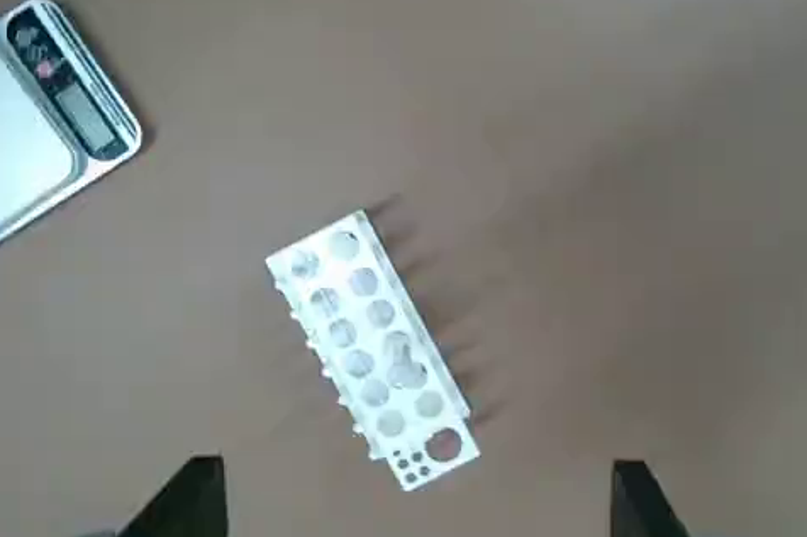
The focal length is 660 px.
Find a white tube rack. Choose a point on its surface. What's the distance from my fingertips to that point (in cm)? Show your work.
Where the fingertips would meet: at (422, 469), depth ≈ 15.6 cm
White tube rack: at (372, 351), depth ≈ 52.1 cm
Forward = object depth - fingertip depth = 52.1 - 15.6 = 36.5 cm
Right of the fingertips ≈ -5.9 cm
Down from the fingertips ≈ 2.5 cm
Straight-line distance = √(forward² + right² + down²) = √(36.5² + (-5.9)² + 2.5²) = 37.1 cm
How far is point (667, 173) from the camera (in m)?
0.619
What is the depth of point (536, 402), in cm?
63.9
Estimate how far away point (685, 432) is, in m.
0.654
